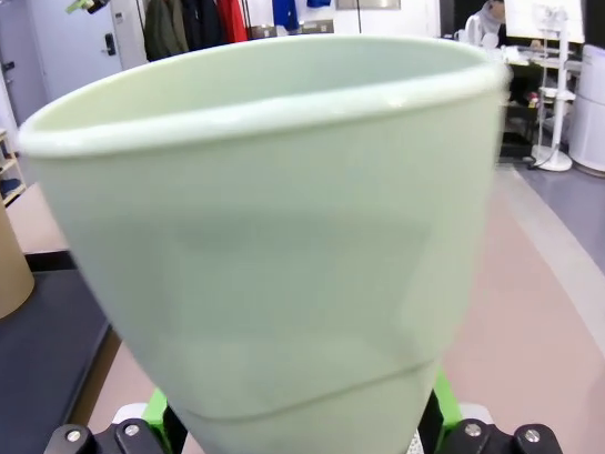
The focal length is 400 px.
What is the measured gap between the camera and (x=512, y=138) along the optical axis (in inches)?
96.71

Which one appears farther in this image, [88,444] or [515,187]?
[515,187]

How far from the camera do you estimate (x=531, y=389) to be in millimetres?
151

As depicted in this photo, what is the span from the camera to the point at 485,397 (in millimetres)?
154

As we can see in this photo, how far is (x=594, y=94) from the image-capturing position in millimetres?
2013

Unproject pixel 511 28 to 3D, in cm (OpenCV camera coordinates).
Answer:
(132.3, -126.2, 210.5)

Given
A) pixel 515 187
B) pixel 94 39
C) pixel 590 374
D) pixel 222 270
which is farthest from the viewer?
pixel 94 39

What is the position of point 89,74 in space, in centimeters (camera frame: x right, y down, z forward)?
(-177.5, -131.4, 292.8)

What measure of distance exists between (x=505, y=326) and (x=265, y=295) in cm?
17.6

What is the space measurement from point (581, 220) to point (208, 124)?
222.9 cm

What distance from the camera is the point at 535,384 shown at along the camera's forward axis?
0.152 meters

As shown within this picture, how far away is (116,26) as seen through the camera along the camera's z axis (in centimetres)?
278.0

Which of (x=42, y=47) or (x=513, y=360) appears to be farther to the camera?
(x=42, y=47)

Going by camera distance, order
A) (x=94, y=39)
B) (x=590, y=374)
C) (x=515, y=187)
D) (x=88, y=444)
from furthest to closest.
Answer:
(x=94, y=39), (x=515, y=187), (x=590, y=374), (x=88, y=444)

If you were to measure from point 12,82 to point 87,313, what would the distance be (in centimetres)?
412.4

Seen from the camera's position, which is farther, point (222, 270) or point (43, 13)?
point (43, 13)

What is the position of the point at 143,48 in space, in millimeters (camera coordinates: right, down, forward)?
(-1340, -1559, 3071)

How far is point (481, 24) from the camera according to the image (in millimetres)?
2293

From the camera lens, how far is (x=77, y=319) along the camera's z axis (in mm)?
250

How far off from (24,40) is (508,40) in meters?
3.994

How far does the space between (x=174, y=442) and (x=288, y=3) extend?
343.8cm

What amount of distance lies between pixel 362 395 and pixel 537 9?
2833mm

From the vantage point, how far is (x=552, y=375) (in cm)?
15.3
